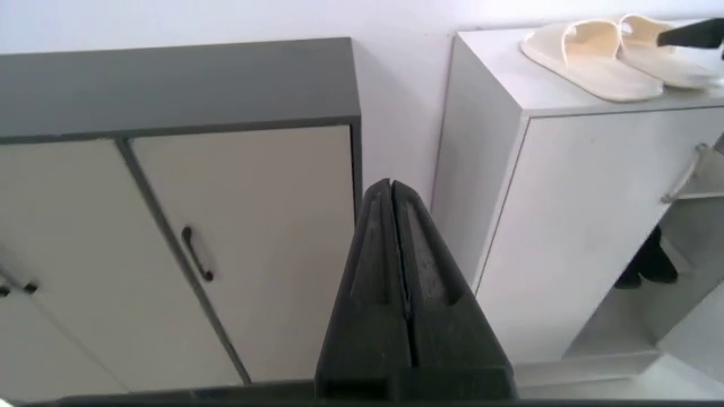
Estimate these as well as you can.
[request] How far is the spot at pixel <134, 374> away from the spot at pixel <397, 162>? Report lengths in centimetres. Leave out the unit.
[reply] 54.9
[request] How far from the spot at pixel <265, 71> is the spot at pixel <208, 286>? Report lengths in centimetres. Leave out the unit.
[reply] 26.9
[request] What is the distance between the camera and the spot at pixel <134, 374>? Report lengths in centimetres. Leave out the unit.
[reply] 57.9
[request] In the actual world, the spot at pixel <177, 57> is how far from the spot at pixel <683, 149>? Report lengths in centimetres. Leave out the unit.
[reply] 57.0
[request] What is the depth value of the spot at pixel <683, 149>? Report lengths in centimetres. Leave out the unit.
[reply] 36.3
